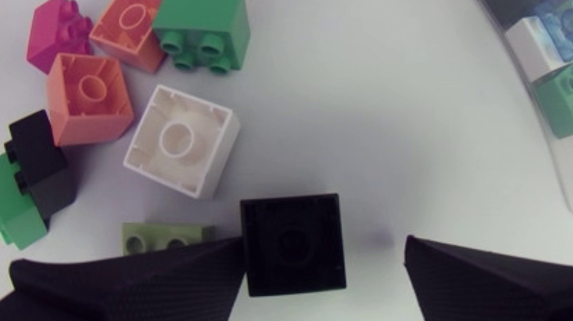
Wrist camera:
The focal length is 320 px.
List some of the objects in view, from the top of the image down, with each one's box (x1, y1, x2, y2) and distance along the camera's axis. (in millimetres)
- white toy block: [505, 17, 566, 82], 127 mm
- pink toy block: [47, 54, 134, 145], 96 mm
- white toy block: [123, 84, 241, 199], 104 mm
- black toy block: [241, 194, 346, 296], 101 mm
- green toy block: [122, 223, 213, 256], 92 mm

